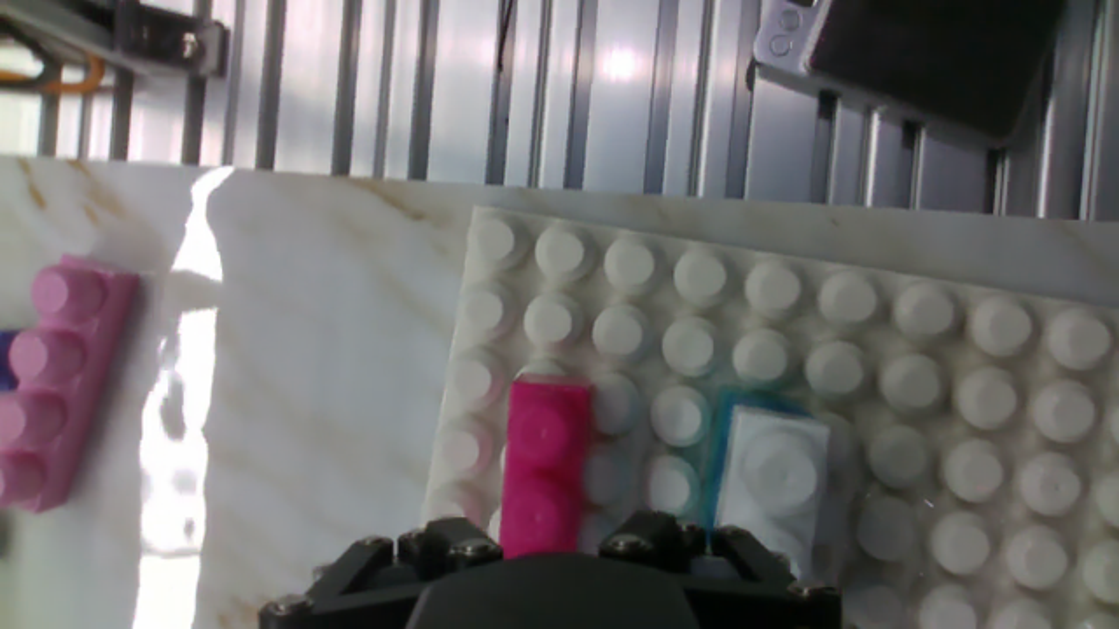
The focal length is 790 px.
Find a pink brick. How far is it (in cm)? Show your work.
Pixel: (60, 357)
Endpoints: (11, 505), (91, 263)
Apparent size = sqrt((91 - 11)^2 + (505 - 263)^2) = 255 px
Actual size: about 12.3 cm
Distance = focal length * actual size / apparent size = 790 * 12.3 / 255 = 38.1 cm
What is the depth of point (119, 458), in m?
0.41
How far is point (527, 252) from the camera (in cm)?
35.9
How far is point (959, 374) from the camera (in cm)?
34.7
